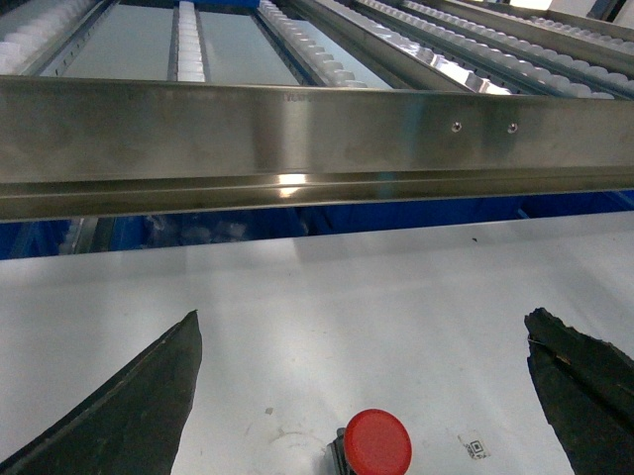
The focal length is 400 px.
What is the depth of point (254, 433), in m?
0.278
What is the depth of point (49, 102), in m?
0.232
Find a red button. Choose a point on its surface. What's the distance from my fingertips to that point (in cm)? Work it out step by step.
Where the fingertips would meet: pixel (363, 339), depth ≈ 10.0 cm
Red button: pixel (377, 444), depth ≈ 21.3 cm
Ahead = object depth - fingertip depth = 21.3 - 10.0 = 11.3 cm
Right of the fingertips ≈ 1.7 cm
Down from the fingertips ≈ 8.2 cm
Distance = √(ahead² + right² + down²) = √(11.3² + 1.7² + 8.2²) = 14.1 cm
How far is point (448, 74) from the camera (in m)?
0.365
